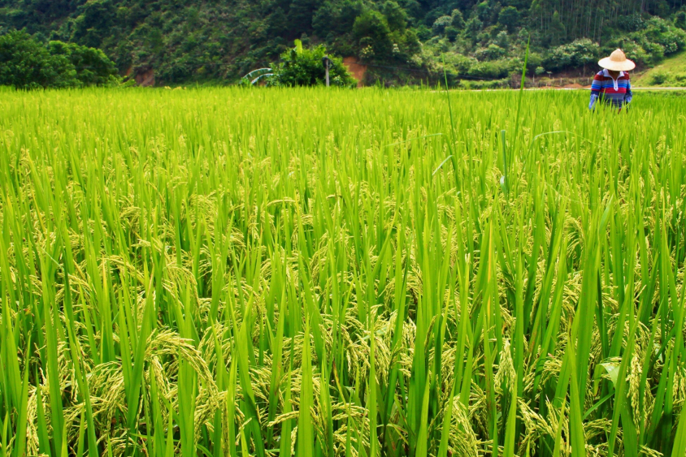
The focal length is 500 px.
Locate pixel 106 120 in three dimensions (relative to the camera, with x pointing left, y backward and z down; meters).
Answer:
(1.83, -3.85, -0.84)

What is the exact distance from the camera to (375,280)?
1.03 meters

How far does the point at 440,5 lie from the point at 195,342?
46.1 m

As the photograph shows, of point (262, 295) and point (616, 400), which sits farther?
point (262, 295)

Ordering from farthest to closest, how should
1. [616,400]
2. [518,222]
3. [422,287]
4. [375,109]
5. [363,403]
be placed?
[375,109], [518,222], [422,287], [363,403], [616,400]

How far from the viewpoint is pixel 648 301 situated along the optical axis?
909 millimetres

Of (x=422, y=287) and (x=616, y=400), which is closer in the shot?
(x=616, y=400)

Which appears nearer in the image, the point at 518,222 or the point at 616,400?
the point at 616,400

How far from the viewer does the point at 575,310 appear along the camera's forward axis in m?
0.85

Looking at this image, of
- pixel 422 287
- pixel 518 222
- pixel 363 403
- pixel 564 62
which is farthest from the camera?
pixel 564 62

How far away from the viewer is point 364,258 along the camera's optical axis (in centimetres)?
97

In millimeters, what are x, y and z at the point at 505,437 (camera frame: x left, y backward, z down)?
(-171, -526, 219)

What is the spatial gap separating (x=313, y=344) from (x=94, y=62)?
837 inches

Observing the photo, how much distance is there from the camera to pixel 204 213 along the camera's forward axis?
1428mm

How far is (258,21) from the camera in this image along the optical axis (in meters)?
34.5

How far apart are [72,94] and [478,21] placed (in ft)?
115

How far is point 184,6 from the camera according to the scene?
122 ft

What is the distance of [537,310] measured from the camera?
856 millimetres

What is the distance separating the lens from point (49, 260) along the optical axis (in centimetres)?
100

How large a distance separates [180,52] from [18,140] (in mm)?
34618

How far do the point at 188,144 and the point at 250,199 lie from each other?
142 centimetres

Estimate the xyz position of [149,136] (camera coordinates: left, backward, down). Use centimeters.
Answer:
(120, -308, -57)

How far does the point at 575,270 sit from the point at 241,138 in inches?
87.1
